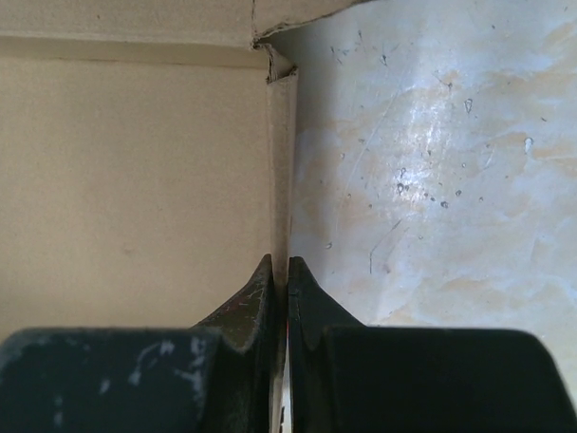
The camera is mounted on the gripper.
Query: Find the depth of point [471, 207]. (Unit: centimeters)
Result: The depth is 16.1 centimeters.
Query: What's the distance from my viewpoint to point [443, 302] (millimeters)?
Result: Close to 182 millimeters.
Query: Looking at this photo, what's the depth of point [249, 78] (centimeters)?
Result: Looks like 15.0 centimeters.
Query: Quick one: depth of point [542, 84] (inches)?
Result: Maybe 5.5 inches.
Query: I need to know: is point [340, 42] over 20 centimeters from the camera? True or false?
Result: False.
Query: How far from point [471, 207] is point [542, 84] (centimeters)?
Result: It comes to 5.4 centimeters.
